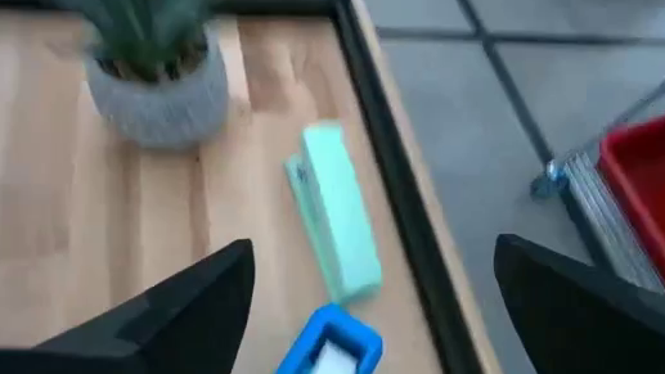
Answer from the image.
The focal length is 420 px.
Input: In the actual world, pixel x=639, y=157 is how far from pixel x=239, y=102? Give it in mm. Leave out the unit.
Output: 1176
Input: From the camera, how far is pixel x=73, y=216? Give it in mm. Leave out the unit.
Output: 292
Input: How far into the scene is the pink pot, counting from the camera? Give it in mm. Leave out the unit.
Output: Not visible.
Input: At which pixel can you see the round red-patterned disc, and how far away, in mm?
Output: Not in this picture.
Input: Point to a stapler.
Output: x=340, y=226
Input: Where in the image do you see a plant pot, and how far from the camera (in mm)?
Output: x=158, y=97, 286 mm
